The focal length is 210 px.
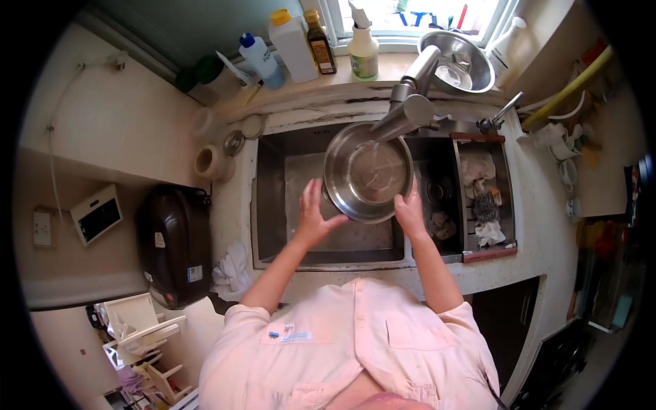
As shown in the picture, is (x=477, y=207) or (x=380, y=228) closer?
(x=477, y=207)

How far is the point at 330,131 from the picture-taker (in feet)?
2.009

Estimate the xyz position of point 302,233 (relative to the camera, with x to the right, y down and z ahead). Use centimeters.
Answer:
(-6.2, 5.2, 43.5)

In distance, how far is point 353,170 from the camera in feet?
1.802

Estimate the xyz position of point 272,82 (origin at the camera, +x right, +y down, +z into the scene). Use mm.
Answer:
(-172, -366, 511)

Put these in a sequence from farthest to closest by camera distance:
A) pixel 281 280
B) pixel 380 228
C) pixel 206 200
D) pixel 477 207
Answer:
pixel 380 228, pixel 206 200, pixel 477 207, pixel 281 280

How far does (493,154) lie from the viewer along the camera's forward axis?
52.8 cm

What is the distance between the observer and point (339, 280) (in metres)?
0.531

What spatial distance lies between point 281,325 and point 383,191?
1.245ft

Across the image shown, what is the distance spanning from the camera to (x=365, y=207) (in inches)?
19.80

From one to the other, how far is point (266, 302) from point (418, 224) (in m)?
0.339

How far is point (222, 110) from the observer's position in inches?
22.78

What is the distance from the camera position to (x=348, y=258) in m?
0.754

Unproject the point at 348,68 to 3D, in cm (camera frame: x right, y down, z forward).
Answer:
(4.5, -39.8, 49.8)

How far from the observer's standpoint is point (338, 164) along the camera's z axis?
0.561 metres

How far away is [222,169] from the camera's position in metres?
0.530

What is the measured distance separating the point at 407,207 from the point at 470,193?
0.310m

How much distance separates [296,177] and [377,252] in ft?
1.368

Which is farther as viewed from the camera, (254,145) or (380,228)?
(380,228)

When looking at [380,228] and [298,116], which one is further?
[380,228]

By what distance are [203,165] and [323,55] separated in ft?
1.444

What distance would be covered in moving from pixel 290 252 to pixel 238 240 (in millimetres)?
256

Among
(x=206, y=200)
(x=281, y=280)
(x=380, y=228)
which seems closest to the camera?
(x=281, y=280)
